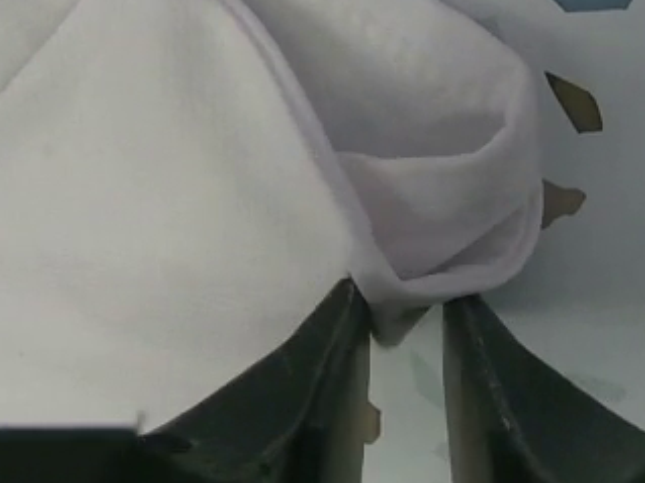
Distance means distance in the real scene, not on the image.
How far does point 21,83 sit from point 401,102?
0.071 meters

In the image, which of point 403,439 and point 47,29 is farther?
point 403,439

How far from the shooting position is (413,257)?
0.141 metres

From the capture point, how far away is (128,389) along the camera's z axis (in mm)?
187

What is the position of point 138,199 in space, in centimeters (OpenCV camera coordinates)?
(-3.5, -0.8, 15.7)

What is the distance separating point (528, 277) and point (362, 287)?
0.031m

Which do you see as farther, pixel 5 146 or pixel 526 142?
pixel 5 146

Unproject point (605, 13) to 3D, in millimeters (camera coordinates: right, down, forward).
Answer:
(44, -35, 117)

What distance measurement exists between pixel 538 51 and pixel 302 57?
0.039 meters

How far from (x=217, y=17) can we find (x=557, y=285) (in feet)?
0.249

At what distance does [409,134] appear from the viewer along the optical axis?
13.5 cm

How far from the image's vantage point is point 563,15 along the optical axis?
0.392 feet

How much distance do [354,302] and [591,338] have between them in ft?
0.156

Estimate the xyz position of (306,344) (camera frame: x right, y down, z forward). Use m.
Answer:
(-0.002, 0.014, 0.110)

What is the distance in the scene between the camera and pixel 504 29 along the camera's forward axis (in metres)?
0.123

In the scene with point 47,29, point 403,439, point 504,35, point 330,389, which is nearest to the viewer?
point 330,389

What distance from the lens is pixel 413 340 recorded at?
159 millimetres

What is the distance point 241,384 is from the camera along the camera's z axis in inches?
3.80

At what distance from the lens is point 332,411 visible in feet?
0.313

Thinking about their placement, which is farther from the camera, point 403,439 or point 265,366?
point 403,439

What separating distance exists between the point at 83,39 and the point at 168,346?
0.067 m

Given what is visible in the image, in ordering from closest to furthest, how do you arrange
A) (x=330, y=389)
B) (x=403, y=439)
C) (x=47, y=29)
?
1. (x=330, y=389)
2. (x=47, y=29)
3. (x=403, y=439)

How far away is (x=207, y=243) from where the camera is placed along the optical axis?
0.515 ft
